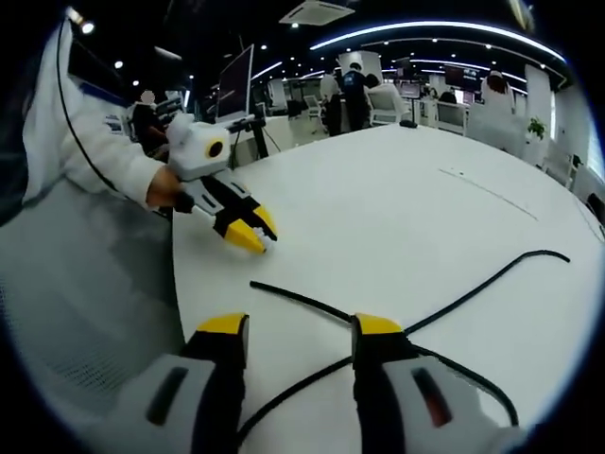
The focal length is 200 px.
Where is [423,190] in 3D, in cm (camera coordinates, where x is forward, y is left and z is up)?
(32.0, -22.6, 7.2)

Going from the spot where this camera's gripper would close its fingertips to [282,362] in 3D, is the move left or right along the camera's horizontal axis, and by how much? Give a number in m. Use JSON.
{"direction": "left", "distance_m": 0.021}

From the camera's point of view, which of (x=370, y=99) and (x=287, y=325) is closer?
(x=287, y=325)

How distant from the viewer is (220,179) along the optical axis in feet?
0.819

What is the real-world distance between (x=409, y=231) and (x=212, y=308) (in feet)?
0.878

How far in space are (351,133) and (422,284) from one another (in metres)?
0.737

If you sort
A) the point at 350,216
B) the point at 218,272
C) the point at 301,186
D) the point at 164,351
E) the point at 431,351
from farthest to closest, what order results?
the point at 301,186
the point at 350,216
the point at 218,272
the point at 164,351
the point at 431,351

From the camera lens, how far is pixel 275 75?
14.394 ft

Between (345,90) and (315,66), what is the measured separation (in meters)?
2.709

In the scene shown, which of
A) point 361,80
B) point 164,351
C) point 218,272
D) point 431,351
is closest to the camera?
point 431,351

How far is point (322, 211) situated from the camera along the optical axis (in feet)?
1.039

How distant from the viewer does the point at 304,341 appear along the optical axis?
0.157 metres

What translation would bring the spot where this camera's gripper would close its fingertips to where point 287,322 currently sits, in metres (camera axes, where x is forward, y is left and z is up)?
(0.050, 0.018, -0.027)

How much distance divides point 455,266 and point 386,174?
26.7cm

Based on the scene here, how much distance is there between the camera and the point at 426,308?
15.4 centimetres

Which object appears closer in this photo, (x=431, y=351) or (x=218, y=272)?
(x=431, y=351)

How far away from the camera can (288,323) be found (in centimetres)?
17.5

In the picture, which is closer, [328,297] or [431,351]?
[431,351]

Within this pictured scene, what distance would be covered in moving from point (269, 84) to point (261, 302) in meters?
6.144

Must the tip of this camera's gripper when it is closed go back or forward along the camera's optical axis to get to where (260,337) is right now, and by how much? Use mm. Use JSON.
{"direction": "forward", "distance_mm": 40}

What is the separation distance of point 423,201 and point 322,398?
0.315 meters

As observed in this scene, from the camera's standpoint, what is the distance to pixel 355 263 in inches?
8.65

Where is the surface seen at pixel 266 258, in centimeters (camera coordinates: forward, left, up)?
(25.2, 4.7, -3.8)

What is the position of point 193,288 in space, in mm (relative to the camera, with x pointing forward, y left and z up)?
(227, 144, -78)

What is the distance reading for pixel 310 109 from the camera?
12.833 feet

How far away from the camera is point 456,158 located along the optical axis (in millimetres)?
437

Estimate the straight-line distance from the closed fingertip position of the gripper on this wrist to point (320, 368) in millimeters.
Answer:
54
